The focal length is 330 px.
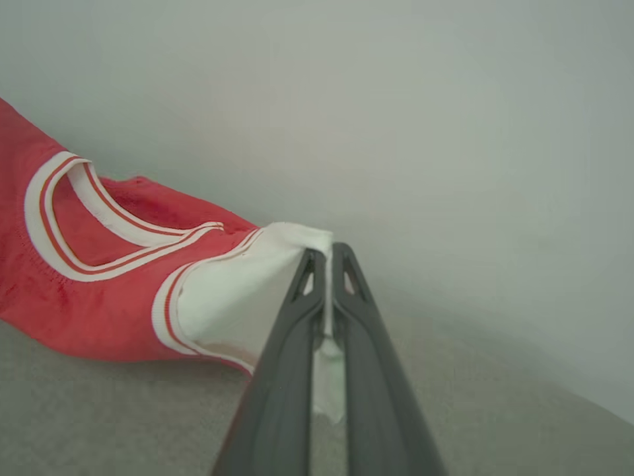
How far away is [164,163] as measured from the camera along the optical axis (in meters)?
0.507

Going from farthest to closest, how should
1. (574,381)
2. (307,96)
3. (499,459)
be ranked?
(574,381) → (307,96) → (499,459)

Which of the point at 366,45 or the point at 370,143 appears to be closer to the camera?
the point at 366,45

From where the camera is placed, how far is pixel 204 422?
0.705ft

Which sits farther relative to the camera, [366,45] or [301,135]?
[301,135]

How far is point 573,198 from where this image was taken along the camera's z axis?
320 mm

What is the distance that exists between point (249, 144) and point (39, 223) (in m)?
0.247

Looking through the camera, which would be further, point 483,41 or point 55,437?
point 483,41

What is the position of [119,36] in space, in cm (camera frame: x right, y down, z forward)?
(-26.1, -26.7, 41.9)

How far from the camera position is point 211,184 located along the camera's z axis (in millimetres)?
493

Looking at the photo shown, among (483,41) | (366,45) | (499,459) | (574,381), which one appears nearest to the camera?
(499,459)

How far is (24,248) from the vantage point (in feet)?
0.814

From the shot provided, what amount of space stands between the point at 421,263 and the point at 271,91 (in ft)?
0.947

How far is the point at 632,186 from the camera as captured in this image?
0.294 m

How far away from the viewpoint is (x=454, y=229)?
387 millimetres

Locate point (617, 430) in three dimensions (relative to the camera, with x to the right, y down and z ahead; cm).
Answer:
(31.4, 20.2, 31.5)

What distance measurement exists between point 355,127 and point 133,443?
1.126 ft

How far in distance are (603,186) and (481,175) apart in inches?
4.51

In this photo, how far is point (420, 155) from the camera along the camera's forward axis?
0.358 meters

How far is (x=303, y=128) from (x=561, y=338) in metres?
0.431

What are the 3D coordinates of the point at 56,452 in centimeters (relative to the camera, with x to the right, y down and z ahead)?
(-15.1, 12.5, 18.3)

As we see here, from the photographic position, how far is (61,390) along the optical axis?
0.208m

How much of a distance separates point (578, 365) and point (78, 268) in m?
0.586
